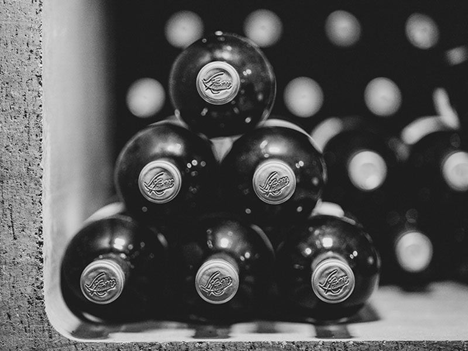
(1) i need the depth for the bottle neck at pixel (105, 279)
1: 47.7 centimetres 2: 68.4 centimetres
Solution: 1
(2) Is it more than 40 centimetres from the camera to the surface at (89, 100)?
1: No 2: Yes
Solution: 2
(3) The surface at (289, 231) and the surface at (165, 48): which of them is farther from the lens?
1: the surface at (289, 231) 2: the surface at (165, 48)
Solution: 2
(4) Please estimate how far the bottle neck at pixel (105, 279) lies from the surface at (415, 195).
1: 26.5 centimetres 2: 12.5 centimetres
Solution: 1
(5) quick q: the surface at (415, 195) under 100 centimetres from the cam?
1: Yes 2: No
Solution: 1
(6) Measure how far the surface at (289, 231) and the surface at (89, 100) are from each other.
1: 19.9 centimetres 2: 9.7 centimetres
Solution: 1
